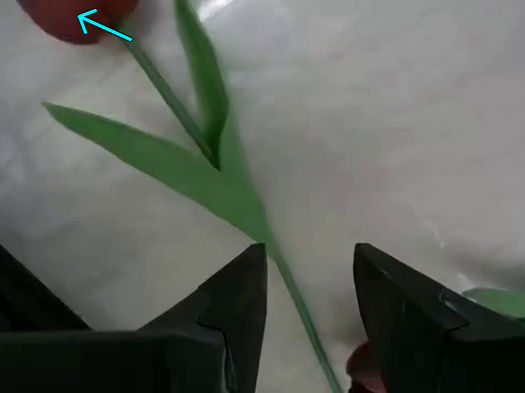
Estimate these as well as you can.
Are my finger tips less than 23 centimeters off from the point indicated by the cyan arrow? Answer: yes
